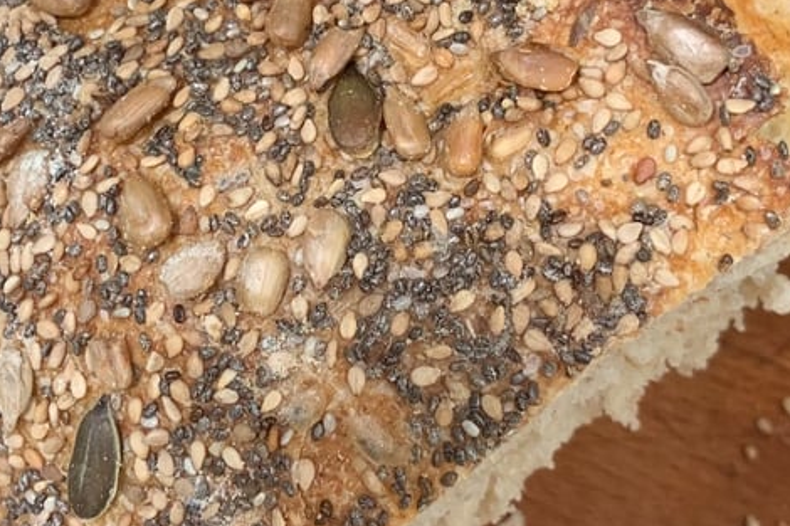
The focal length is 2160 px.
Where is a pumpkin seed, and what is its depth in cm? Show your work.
Location: (94, 462)
Opposite edges: (86, 520), (105, 395)
Size in pixels = sqrt((105 - 86)**2 + (520 - 395)**2) = 126 px
Actual size ~ 1.4 cm
Distance from the camera = focal length * actual size / size in pixels = 2160 * 1.4 / 126 = 24.0 cm
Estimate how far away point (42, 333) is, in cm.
24.3
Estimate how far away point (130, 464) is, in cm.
23.9
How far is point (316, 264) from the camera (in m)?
0.235
